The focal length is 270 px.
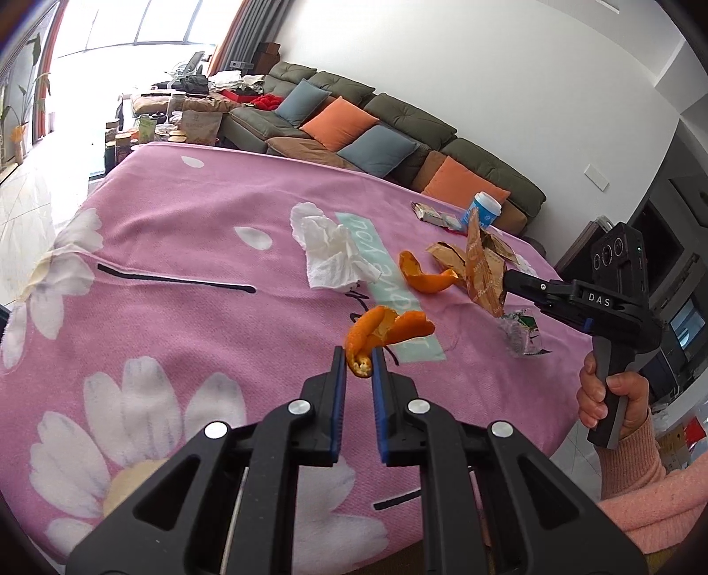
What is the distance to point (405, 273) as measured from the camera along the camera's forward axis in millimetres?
245

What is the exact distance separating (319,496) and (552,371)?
0.968 feet

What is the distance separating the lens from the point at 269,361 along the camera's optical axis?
13.0 centimetres

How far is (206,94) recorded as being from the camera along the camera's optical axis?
173.2 cm

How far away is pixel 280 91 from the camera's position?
76.92 inches

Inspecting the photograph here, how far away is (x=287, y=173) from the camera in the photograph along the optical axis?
11.39 inches

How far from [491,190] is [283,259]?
1377 millimetres

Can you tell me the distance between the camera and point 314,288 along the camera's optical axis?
0.600 ft

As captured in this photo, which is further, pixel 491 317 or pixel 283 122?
pixel 283 122

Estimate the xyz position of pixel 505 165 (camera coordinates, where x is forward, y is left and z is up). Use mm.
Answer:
(1298, -860, 700)

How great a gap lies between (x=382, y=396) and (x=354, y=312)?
114 millimetres

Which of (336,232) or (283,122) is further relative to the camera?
(283,122)

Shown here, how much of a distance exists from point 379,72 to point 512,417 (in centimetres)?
239.7

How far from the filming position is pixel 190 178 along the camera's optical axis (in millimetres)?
204

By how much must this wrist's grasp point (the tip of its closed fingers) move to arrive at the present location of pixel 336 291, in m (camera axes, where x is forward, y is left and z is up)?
(0.066, 0.015, 0.031)

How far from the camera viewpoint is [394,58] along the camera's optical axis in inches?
62.57

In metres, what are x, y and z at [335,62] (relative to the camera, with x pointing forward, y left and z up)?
(1.915, 0.214, 2.110)

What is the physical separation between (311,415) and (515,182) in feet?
5.269

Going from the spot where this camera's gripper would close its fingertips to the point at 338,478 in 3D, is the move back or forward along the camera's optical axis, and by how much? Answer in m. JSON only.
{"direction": "back", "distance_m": 0.025}

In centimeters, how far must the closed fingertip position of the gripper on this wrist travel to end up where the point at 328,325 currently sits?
4.1

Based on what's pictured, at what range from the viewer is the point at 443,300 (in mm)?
249

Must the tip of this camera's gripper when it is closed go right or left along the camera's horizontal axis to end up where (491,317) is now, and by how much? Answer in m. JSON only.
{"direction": "right", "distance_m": 0.141}

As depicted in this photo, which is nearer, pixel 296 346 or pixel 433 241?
pixel 296 346

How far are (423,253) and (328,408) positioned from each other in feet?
0.822

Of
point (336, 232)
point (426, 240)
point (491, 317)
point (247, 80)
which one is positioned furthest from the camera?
point (247, 80)

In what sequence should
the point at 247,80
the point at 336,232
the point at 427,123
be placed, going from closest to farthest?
the point at 336,232 < the point at 427,123 < the point at 247,80

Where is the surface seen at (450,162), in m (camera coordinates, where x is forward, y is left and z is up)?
(1.383, -0.529, 0.703)
